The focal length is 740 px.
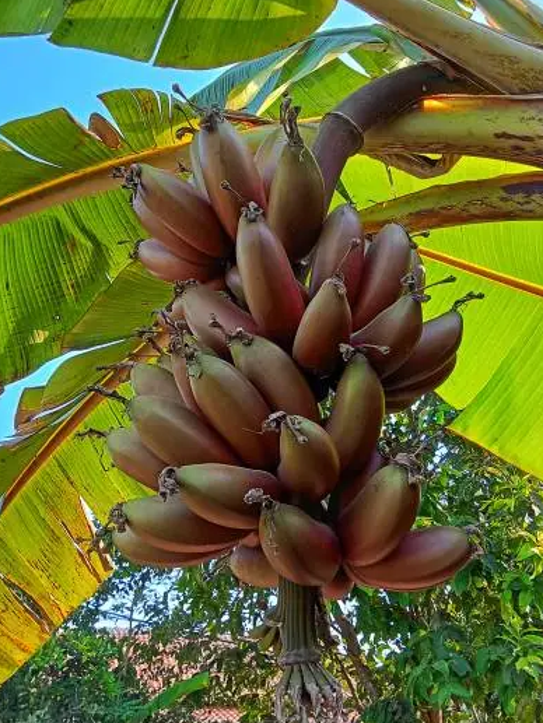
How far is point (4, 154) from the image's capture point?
1627mm

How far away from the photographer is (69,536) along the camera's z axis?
6.14 ft

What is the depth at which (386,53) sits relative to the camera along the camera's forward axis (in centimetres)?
215

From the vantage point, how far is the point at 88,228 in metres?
1.87

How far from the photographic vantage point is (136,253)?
3.67 ft

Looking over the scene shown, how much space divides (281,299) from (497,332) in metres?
1.23

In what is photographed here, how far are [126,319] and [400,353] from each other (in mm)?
1004

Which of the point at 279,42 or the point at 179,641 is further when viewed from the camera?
the point at 179,641

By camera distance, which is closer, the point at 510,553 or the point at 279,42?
the point at 279,42

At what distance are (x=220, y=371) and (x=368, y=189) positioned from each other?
1.35 metres

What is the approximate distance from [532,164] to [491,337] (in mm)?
827

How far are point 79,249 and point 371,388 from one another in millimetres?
1289

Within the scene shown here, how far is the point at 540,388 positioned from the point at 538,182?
0.80 meters

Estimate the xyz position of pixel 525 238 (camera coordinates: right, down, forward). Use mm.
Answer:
(634, -308, 1844)

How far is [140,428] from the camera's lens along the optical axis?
77cm

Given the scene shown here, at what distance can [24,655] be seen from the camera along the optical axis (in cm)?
183

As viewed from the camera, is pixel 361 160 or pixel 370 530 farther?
pixel 361 160

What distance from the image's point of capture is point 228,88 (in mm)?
1940

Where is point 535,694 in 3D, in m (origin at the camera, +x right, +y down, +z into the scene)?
(1.06, 1.33, 2.99)

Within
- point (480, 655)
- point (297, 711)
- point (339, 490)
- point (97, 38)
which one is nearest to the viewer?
point (297, 711)

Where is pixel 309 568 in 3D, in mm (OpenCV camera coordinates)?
(35, 190, 685)

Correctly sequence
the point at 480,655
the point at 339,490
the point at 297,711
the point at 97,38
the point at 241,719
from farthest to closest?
the point at 241,719
the point at 480,655
the point at 97,38
the point at 339,490
the point at 297,711

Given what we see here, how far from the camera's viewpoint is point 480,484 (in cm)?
405
